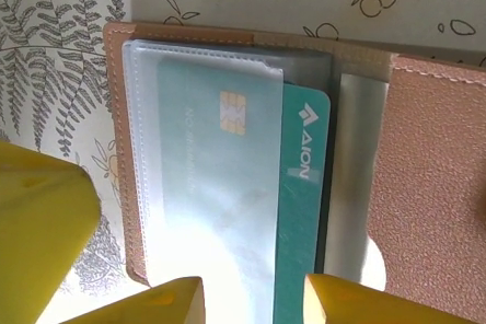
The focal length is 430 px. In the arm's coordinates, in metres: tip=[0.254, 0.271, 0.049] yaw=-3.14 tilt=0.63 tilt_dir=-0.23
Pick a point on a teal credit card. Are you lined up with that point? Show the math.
Teal credit card: pixel (305, 105)
Going straight down, the gripper lands at: (305, 247)
Offset right in the image ≈ -0.001 m
Offset up in the image ≈ 0.038 m
Image right, in the arm's axes = (cos(yaw), sin(yaw)) = (cos(-3.14), sin(-3.14)) = (-1.000, -0.002)
Image up, in the arm's axes = (-sin(yaw), cos(yaw)) = (0.002, -1.000)
Move = offset right × image right + offset up × image up = -0.001 × (-1.000, -0.002) + 0.038 × (0.002, -1.000) = (0.001, -0.038) m
New position = tip + move = (0.254, 0.271) + (0.001, -0.038) = (0.255, 0.233) m
Length of the move = √(0.001² + (-0.038)²) = 0.038 m
Lined up (within 0.02 m)? 0.038 ≥ 0.02, so no
